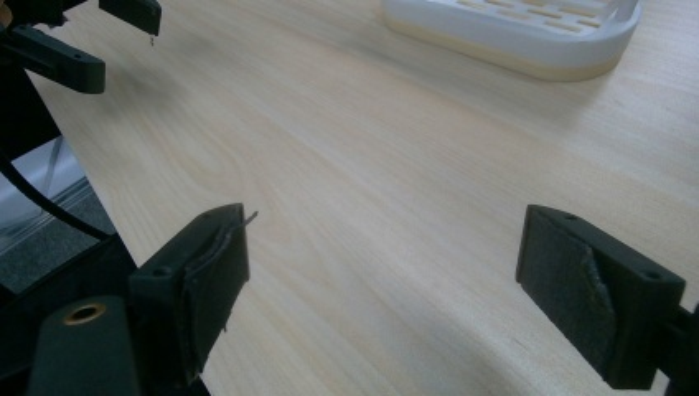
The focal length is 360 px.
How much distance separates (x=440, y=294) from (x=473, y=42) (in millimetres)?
163

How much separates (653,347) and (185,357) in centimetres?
8.7

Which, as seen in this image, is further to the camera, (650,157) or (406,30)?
(406,30)

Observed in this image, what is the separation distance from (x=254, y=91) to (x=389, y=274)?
0.557ft

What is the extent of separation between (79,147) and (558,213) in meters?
0.30

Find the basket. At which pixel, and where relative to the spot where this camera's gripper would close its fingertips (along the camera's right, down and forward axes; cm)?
[528,38], offset (9.1, -9.7, 8.5)

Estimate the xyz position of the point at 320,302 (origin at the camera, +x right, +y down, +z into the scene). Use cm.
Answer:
(-1.2, 4.5, 15.6)

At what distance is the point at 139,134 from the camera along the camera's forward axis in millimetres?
251

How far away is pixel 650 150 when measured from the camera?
0.551 feet

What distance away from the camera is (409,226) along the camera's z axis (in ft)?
0.56

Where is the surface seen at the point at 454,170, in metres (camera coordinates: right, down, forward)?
(0.054, -0.015, 0.183)

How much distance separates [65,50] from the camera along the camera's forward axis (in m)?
0.20

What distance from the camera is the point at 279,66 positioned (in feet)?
0.88

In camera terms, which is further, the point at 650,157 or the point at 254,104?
the point at 254,104

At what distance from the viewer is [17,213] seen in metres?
0.97

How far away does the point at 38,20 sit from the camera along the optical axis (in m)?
0.24

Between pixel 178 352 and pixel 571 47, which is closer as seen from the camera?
pixel 178 352

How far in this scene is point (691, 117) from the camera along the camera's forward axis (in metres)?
0.17
